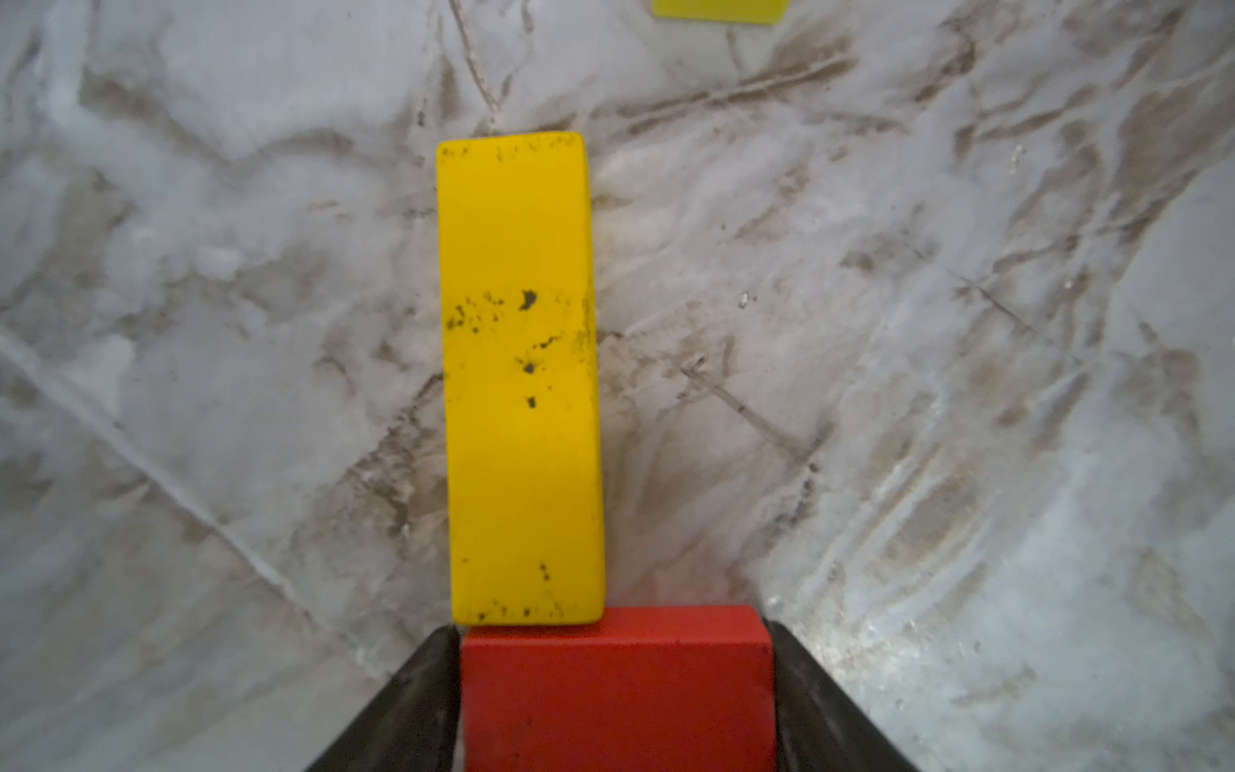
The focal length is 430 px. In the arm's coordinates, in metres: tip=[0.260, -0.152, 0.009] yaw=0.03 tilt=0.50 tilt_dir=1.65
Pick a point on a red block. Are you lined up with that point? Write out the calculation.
Red block: at (618, 689)
Spot straight below the gripper: (610, 647)
Gap right in the image ≈ 0.002 m
Gap up in the image ≈ 0.001 m
Image right, in the arm's axes = (cos(yaw), sin(yaw)) = (cos(0.03), sin(0.03)) = (1.000, 0.030)
Image up, in the arm's axes = (-sin(yaw), cos(yaw)) = (-0.030, 1.000)
Move = gap right × image right + gap up × image up = 0.002 × (1.000, 0.030) + 0.001 × (-0.030, 1.000) = (0.002, 0.001) m
New position = tip + move = (0.260, -0.152) + (0.002, 0.001) = (0.262, -0.151) m
Distance to move = √(0.002² + 0.001²) = 0.002 m
Lined up (within 0.02 m)? 0.002 < 0.02, so yes
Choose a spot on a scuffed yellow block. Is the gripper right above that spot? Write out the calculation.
Scuffed yellow block: at (521, 374)
Spot straight below the gripper: (610, 647)
Gap right in the image ≈ -0.017 m
Gap up in the image ≈ 0.055 m
Image right, in the arm's axes = (cos(yaw), sin(yaw)) = (cos(0.03), sin(0.03)) = (1.000, 0.030)
Image up, in the arm's axes = (-sin(yaw), cos(yaw)) = (-0.030, 1.000)
Move = gap right × image right + gap up × image up = -0.017 × (1.000, 0.030) + 0.055 × (-0.030, 1.000) = (-0.019, 0.054) m
New position = tip + move = (0.260, -0.152) + (-0.019, 0.054) = (0.241, -0.098) m
Distance to move = √((-0.019)² + 0.054²) = 0.057 m
Lined up (within 0.02 m)? 0.057 ≥ 0.02, so no
